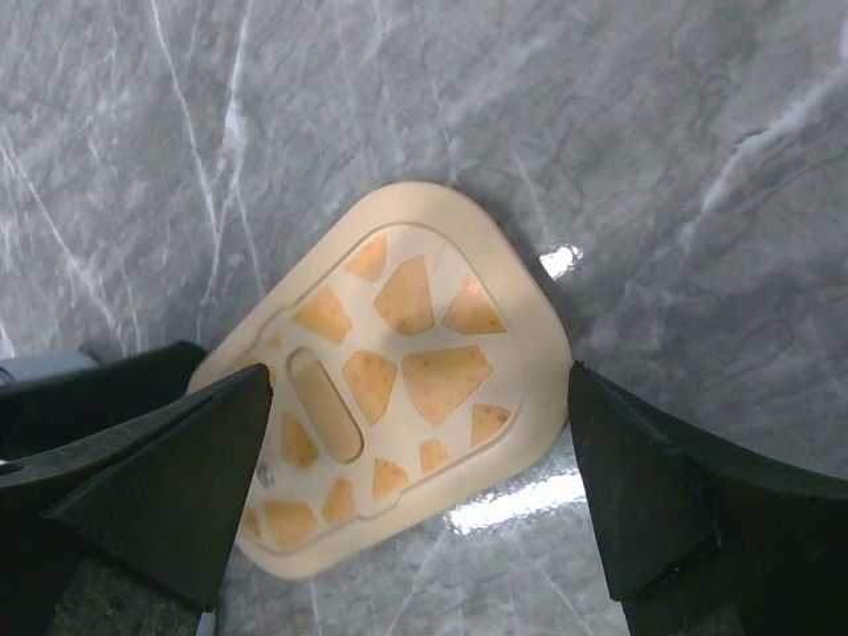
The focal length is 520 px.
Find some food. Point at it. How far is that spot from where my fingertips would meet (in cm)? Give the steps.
Where the fingertips would meet: pixel (415, 380), depth ≈ 14.9 cm
Food: pixel (443, 376), depth ≈ 16.9 cm
Forward = object depth - fingertip depth = 16.9 - 14.9 = 2.0 cm
Right of the fingertips ≈ 0.8 cm
Down from the fingertips ≈ 0.1 cm
Distance = √(forward² + right² + down²) = √(2.0² + 0.8² + 0.1²) = 2.2 cm
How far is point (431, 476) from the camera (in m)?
0.176
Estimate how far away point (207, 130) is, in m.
0.221
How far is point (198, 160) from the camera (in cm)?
22.7
